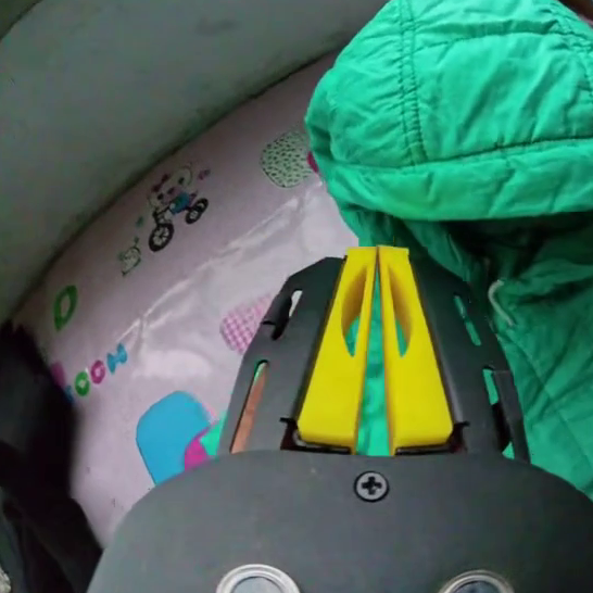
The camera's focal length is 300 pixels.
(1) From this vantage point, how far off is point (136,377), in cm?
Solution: 36.4 cm.
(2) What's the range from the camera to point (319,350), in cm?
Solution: Approximately 8.4 cm.
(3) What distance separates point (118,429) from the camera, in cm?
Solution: Around 35.1 cm.
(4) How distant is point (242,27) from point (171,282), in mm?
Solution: About 387 mm.
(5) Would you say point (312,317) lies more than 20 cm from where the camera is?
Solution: No
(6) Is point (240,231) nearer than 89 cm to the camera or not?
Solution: Yes
